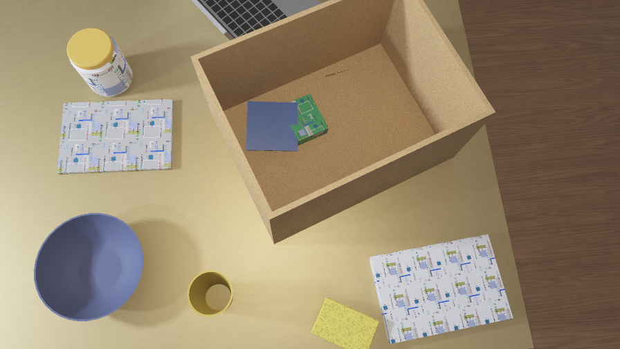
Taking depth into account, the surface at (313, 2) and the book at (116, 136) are 503 mm apart.
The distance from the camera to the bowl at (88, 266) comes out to 927 mm.
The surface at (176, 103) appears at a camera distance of 1034 mm.
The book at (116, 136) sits 996 mm from the camera.
